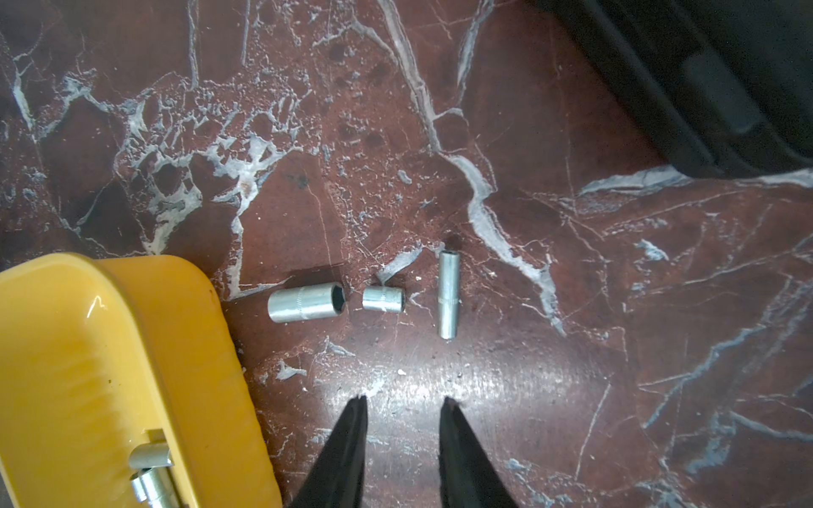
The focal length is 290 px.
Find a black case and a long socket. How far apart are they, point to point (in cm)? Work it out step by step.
Black case: at (707, 66), depth ≈ 8.9 cm
Long socket: at (450, 258), depth ≈ 16.1 cm
Offset in the image plane ≈ 8.9 cm
Depth offset = 16.1 − 8.9 = 7.2 cm
Total distance = √(offset in the image plane² + depth offset²) = √(8.9² + 7.2²) = 11.4 cm
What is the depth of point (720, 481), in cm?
15.4
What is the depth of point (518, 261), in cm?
16.3
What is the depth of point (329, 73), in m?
0.173
